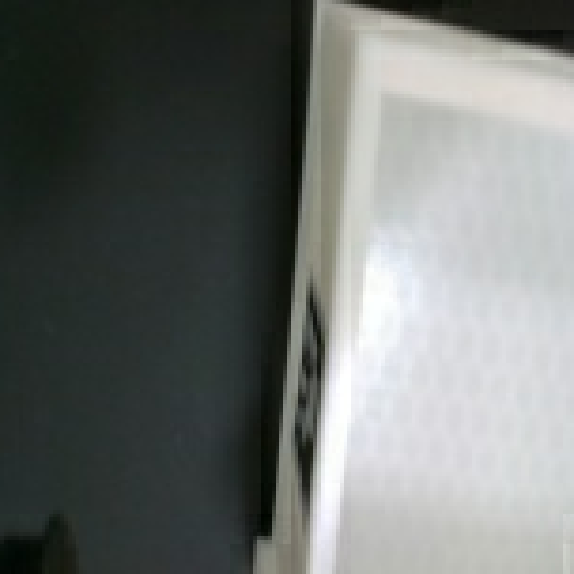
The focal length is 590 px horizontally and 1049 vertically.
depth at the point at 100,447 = 144 mm
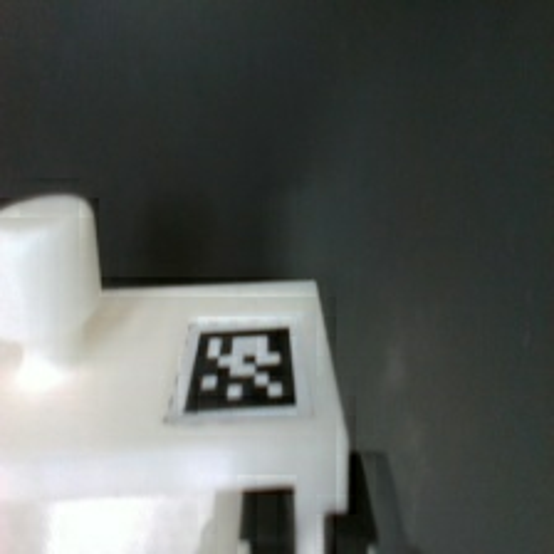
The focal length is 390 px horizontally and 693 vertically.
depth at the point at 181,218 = 122 mm
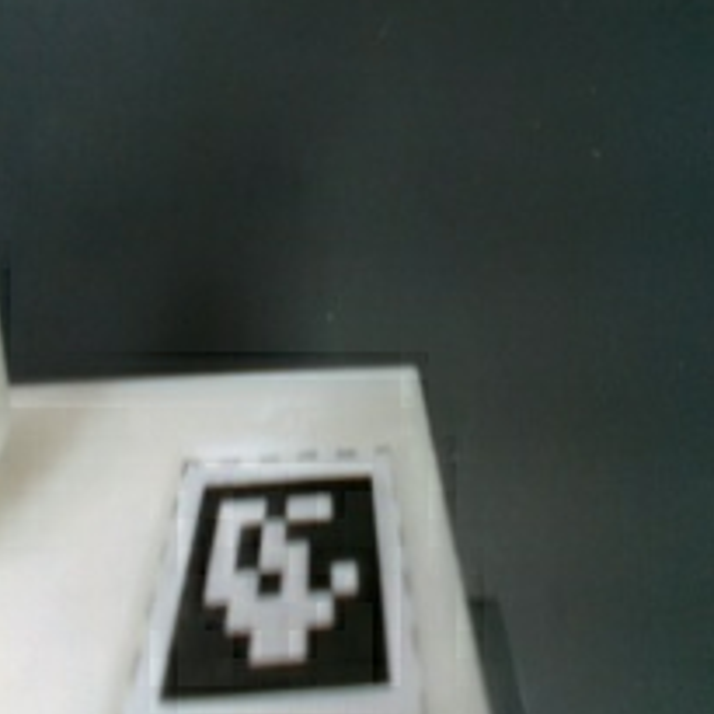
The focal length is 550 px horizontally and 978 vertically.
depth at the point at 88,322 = 126 mm
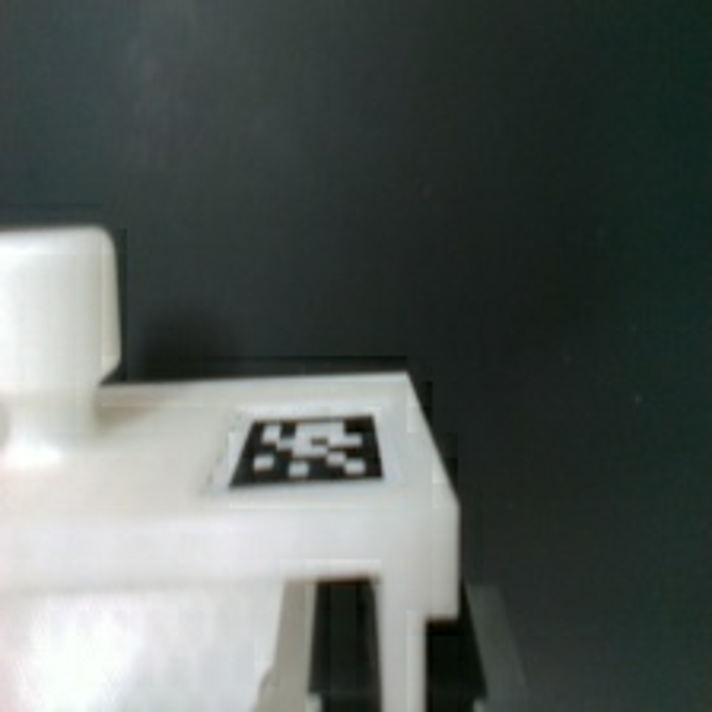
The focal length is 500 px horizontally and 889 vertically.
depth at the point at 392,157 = 113 mm
